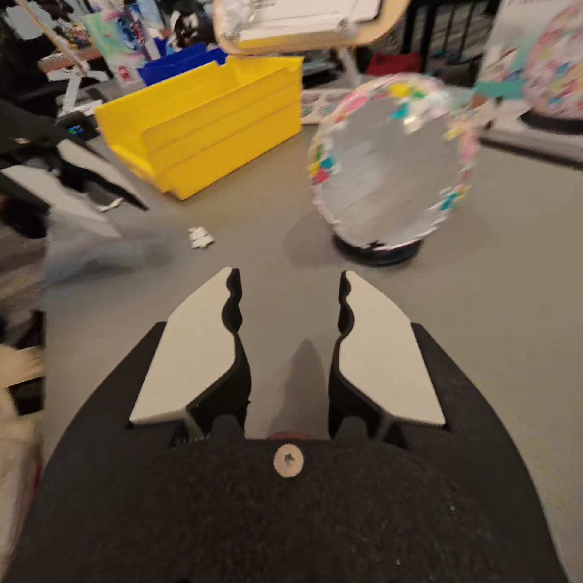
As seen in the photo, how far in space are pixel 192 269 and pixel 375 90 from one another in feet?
0.764

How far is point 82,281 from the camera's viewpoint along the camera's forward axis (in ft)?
0.981

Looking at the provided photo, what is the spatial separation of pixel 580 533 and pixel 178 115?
0.480 meters

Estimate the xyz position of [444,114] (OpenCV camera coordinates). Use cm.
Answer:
(9.4, -10.9, 15.1)

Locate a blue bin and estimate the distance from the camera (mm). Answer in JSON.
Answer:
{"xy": [176, 66], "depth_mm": 635}

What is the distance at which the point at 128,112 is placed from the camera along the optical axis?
0.427 m

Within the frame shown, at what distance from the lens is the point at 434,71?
7.968 ft

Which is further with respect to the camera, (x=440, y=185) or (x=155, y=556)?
(x=440, y=185)

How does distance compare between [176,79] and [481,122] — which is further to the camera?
[176,79]

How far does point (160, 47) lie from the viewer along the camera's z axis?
1.194m

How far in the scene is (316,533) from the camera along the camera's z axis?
4.0cm

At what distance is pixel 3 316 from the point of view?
1313 millimetres

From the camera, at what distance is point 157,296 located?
0.867 feet

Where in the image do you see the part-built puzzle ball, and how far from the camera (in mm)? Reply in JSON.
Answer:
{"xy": [391, 170], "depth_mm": 173}

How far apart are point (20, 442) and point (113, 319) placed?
0.111 m

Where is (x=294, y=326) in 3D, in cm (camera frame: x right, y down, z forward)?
(0.3, 3.1, 21.5)

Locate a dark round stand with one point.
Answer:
(377, 252)

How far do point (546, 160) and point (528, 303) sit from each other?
0.231 meters

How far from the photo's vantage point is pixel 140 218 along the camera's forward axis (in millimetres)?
368

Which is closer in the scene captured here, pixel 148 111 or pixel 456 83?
pixel 148 111
